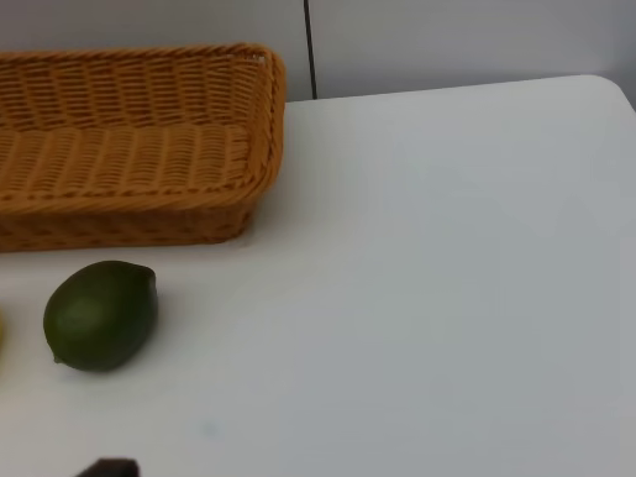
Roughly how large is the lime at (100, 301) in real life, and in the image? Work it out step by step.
Actual span ≈ 6.9 cm
Endpoints: (100, 262), (100, 371)
Span in pixels = 371 - 262 = 109 px
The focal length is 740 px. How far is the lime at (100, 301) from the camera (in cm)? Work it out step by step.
Distance = focal length · actual span / span in pixels = 740 · 6.9 / 109 = 46.8 cm
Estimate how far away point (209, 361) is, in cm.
47.5
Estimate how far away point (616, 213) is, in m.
0.563
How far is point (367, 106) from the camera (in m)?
0.672
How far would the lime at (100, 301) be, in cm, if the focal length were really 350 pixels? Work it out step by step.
Distance = focal length · actual span / span in pixels = 350 · 6.9 / 109 = 22.2 cm
